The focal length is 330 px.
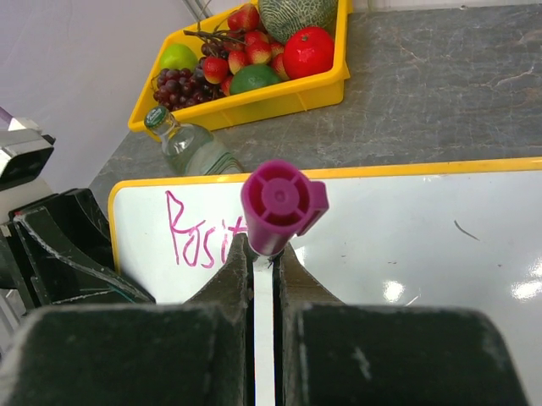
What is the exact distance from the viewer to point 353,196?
7.14 inches

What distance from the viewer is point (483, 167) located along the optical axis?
150 millimetres

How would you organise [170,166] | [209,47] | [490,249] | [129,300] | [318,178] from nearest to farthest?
1. [490,249]
2. [318,178]
3. [129,300]
4. [170,166]
5. [209,47]

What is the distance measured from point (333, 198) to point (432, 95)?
295 millimetres

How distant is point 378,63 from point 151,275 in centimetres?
40.4

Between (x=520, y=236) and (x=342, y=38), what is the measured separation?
1.183ft

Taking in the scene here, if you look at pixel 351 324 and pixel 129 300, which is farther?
pixel 129 300

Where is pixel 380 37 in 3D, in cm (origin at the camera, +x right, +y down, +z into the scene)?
(16.3, -24.4, 48.3)

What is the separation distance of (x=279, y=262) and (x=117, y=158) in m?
0.625

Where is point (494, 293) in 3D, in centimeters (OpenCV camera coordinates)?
(10.6, 4.2, 15.3)

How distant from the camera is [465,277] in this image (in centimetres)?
15.9

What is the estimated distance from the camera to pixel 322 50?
439mm

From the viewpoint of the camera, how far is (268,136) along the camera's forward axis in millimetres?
488

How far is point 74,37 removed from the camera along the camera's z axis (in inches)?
24.09

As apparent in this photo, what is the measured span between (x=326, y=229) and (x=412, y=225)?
0.046 metres

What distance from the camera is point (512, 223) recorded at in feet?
0.483

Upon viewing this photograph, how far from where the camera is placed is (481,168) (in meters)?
0.151

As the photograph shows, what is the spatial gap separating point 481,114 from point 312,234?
0.288 meters

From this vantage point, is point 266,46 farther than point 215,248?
Yes

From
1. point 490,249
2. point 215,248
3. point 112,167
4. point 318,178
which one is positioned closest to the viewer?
point 490,249

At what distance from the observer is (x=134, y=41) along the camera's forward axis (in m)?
0.697

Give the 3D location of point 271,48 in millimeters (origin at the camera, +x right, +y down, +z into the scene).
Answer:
(3, -234, 497)
